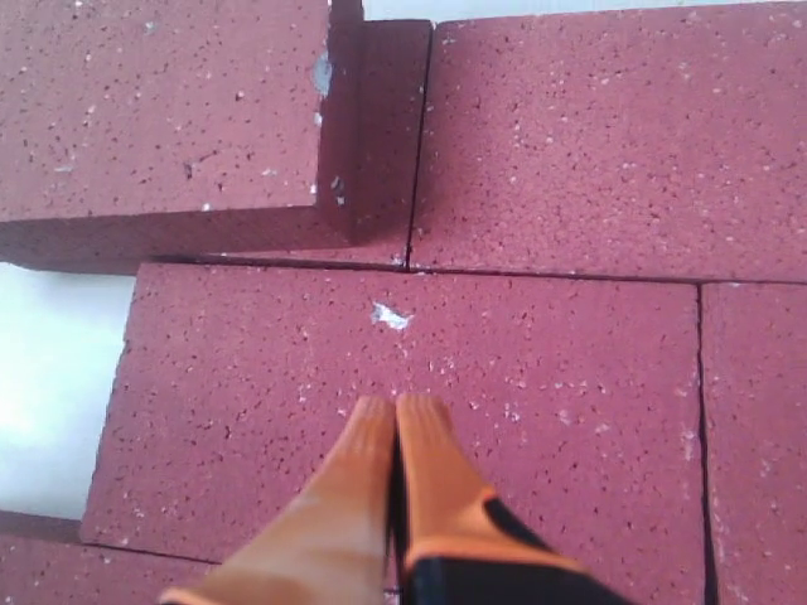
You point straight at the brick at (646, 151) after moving 100 millimetres to the right and 31 millimetres up.
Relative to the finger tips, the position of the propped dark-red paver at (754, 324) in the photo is higher.
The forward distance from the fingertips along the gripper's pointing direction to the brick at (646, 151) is 149 millimetres.
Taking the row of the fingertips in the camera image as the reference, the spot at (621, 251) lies above it.
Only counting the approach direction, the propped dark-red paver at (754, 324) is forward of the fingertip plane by 102 millimetres.
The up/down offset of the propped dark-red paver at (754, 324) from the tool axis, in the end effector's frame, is 23 millimetres down.
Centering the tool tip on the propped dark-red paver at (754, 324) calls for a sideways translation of 128 millimetres to the right.
